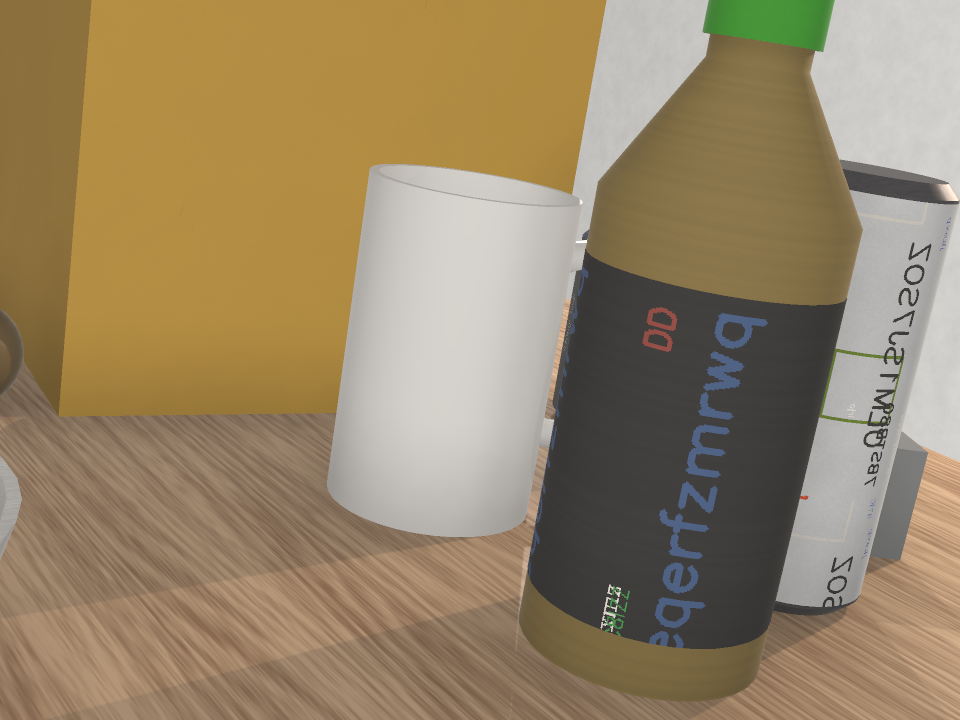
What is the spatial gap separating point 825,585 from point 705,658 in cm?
7.6

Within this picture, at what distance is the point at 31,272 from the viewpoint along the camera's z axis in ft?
1.65

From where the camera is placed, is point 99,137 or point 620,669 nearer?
point 620,669

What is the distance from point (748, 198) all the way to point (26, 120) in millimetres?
328

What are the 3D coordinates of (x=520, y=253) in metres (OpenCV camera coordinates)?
(0.012, -0.032, 0.389)

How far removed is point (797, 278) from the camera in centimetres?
30.4

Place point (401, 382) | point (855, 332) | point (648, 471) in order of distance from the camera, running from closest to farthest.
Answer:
point (648, 471) < point (855, 332) < point (401, 382)

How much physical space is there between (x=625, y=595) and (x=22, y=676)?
0.473ft

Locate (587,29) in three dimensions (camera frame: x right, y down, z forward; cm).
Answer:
(4.3, -13.2, 51.6)

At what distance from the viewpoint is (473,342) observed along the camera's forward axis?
15.47 inches

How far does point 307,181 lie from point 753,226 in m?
0.22

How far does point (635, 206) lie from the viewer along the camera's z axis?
310mm

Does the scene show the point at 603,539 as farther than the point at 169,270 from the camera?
No

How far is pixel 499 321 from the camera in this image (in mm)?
393

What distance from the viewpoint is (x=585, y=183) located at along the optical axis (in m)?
5.04

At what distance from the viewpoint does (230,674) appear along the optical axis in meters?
0.31

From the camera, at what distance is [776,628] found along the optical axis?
38.2 centimetres
